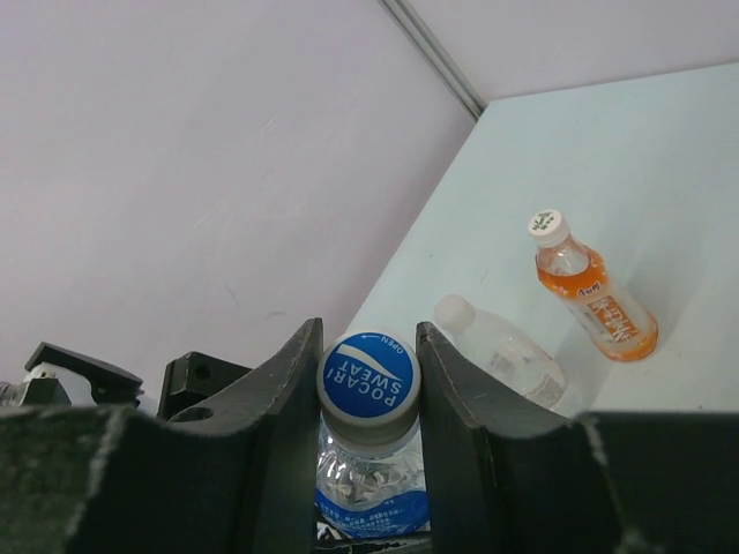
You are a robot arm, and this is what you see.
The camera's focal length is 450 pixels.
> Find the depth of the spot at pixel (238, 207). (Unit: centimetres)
roughly 78.6 cm
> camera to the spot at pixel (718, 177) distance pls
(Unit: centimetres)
roughly 52.2 cm
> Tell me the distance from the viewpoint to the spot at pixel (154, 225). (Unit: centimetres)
roughly 72.2 cm
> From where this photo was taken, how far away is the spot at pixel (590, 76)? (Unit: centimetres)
roughly 75.6 cm
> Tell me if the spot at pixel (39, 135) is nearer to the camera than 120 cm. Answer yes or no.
yes
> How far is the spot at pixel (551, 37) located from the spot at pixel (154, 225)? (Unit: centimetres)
roughly 71.3 cm
